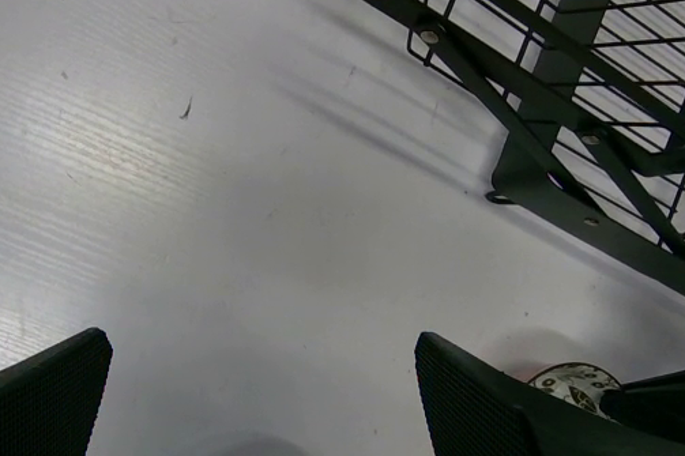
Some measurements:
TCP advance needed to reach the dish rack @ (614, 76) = 115 millimeters.
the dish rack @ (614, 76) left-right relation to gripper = Right.
